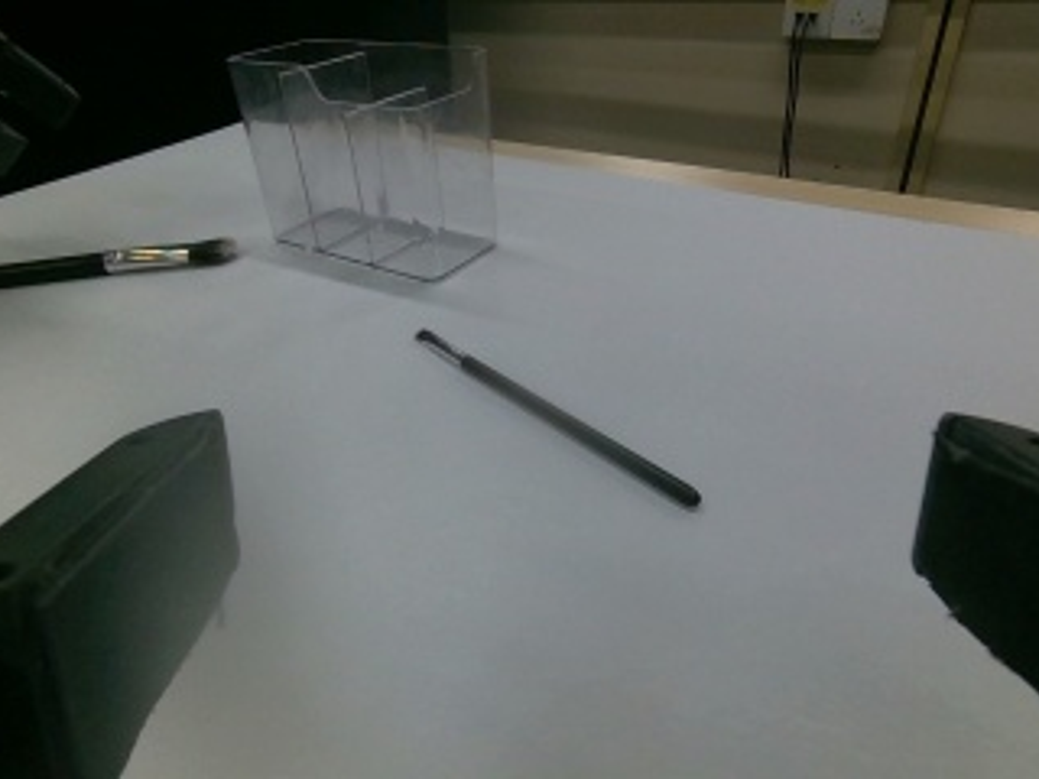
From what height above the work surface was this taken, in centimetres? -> approx. 15.5 cm
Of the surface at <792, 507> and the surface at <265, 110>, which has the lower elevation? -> the surface at <792, 507>
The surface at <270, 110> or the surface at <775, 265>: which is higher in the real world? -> the surface at <270, 110>
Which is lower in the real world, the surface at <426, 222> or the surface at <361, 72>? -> the surface at <426, 222>
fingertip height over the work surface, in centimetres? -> approx. 8.5 cm
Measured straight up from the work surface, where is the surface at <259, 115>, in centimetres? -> approx. 7.4 cm
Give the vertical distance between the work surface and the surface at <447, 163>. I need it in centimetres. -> approx. 5.5 cm
